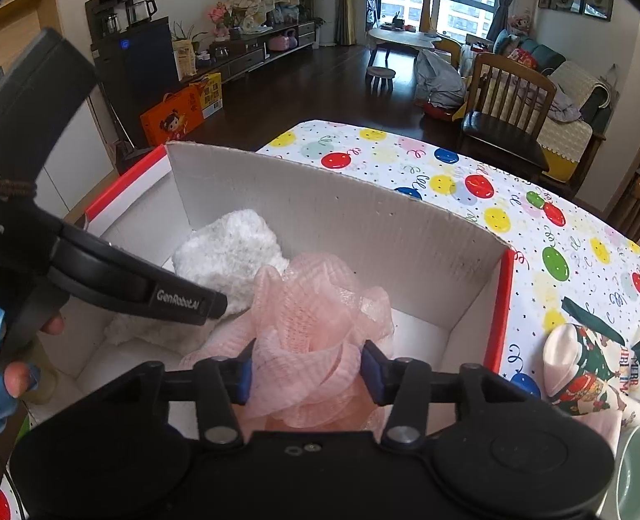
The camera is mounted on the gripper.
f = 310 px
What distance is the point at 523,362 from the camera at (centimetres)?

Roughly 21.5 cm.

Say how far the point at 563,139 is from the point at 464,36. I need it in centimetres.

Approximately 317.7 cm.

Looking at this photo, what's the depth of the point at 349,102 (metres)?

2.225 m.

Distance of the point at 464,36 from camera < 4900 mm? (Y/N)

Y

